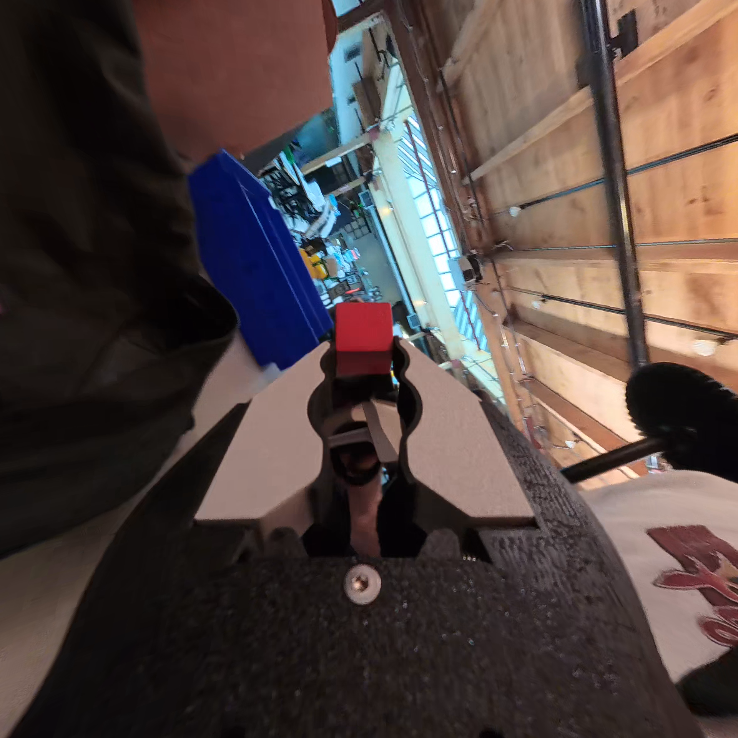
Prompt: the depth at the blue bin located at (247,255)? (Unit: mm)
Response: 425

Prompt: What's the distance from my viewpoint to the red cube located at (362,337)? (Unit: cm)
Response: 13.2

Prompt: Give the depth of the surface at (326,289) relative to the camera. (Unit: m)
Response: 3.852

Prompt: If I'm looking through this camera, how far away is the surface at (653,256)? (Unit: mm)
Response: 2264

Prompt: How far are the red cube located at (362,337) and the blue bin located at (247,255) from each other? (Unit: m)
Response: 0.364

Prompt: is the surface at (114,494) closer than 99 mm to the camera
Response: No.

